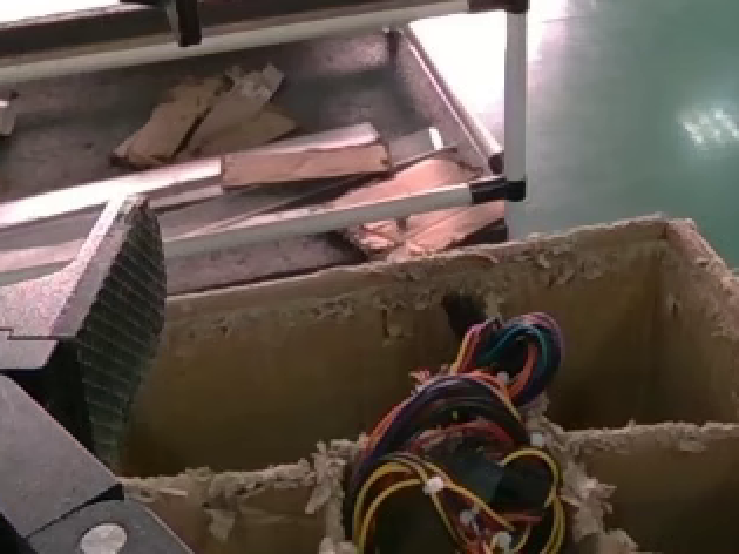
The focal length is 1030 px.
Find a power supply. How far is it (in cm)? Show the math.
Position in the image: (460, 477)
Endpoints: (342, 475), (558, 461)
Apparent size = sqrt((558 - 342)^2 + (475 - 461)^2) = 216 px
Real size: about 8.4 cm
Depth = focal length * real size / apparent size = 1030 * 8.4 / 216 = 40.1 cm
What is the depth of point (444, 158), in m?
1.540
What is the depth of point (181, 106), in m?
1.661
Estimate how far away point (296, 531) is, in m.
0.405
